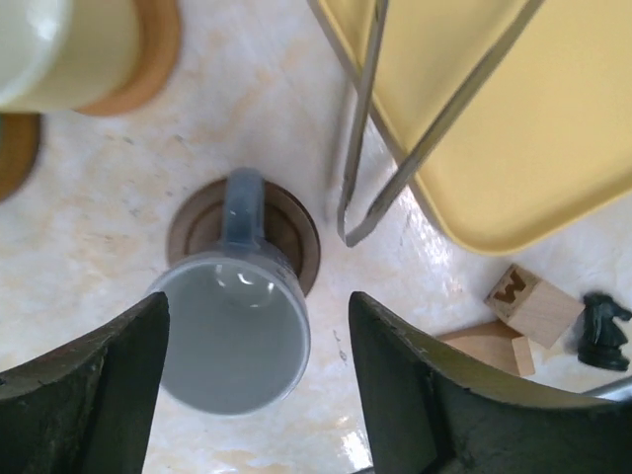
If the camera had to face away from the large cream mug seen at 49,41, which way would it rotate, left or right?
right
To shove the large cream mug seen at 49,41 toward the middle of the image, which side of it do you press on, left or right?
left
